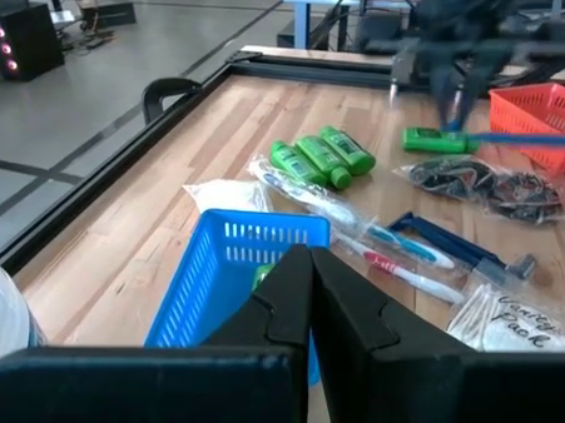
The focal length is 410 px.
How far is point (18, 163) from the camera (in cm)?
235.8
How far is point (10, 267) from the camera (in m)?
0.39
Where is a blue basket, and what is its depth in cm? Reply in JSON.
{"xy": [242, 240], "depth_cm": 37.2}
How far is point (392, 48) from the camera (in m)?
0.39
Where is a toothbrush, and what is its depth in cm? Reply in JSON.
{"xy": [378, 260], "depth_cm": 38.3}
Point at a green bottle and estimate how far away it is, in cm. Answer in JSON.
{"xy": [360, 160], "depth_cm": 49.6}
